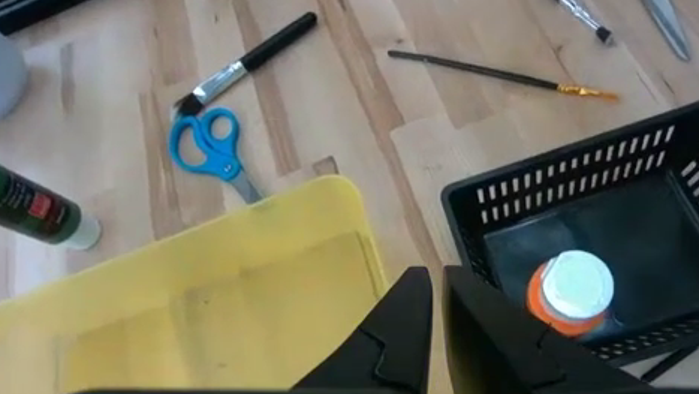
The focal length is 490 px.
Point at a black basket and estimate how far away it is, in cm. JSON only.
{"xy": [654, 195], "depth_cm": 29.4}
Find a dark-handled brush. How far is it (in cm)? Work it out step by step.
Position in the image: (189, 105)
Endpoints: (175, 116), (313, 14)
Span in pixels = sqrt((313 - 175)**2 + (116 - 14)**2) = 172 px
Actual span ~ 14.0 cm
Distance = focal length * actual span / span in pixels = 490 * 14.0 / 172 = 39.9 cm
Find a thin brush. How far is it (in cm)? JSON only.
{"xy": [569, 89], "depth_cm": 33.2}
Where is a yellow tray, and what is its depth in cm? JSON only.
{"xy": [219, 309], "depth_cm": 32.4}
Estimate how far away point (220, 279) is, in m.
0.331
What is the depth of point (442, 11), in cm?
38.5
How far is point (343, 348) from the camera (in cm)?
6.8
